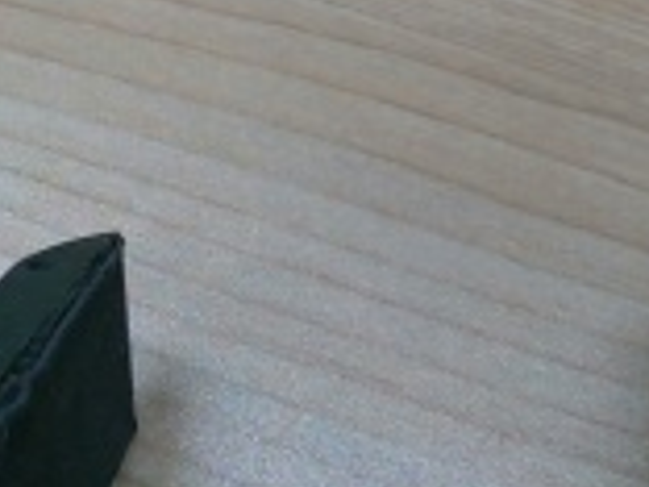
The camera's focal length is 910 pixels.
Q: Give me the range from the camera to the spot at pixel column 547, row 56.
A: 5.2 inches
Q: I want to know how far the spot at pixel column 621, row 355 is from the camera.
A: 4.3 inches
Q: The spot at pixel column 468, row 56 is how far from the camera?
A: 5.2 inches
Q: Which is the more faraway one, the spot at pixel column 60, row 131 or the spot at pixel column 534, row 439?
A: the spot at pixel column 60, row 131
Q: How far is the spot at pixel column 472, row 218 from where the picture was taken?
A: 4.7 inches
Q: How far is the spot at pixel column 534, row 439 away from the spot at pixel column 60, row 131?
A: 3.0 inches
